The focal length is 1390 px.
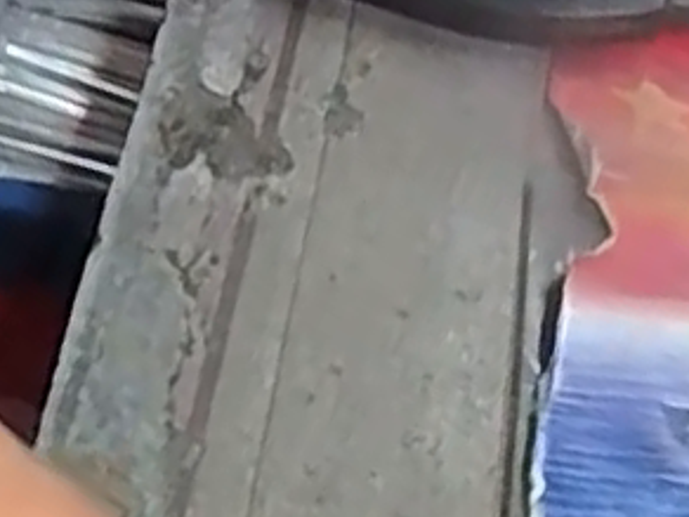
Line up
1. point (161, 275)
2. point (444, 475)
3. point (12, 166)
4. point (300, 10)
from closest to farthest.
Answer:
1. point (444, 475)
2. point (161, 275)
3. point (300, 10)
4. point (12, 166)

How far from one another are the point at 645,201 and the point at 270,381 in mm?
102

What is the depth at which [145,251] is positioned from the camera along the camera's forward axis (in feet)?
1.106

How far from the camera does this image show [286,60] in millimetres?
374

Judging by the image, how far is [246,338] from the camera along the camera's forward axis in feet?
1.055

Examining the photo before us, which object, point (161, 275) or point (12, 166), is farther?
point (12, 166)

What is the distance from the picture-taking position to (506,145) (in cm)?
35.4

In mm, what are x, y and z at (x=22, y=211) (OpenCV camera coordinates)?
(-112, -16, 483)

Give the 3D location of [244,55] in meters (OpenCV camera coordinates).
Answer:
(-0.027, -0.055, 0.374)

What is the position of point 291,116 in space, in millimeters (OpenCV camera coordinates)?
(-14, -37, 361)

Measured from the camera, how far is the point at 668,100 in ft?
1.182

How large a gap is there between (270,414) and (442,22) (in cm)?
12.7

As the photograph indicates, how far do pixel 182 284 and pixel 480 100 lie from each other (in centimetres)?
9.3

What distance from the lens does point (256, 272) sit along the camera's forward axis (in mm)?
333

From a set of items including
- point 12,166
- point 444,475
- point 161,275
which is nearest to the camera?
point 444,475

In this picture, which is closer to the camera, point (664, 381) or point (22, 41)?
point (664, 381)

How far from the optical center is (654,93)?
0.361m

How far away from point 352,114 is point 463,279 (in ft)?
0.188

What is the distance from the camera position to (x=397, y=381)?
316mm

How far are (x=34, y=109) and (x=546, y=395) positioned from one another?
0.840ft

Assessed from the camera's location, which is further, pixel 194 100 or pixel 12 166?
pixel 12 166

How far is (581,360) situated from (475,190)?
0.185 feet

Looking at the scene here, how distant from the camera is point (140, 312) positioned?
0.329m
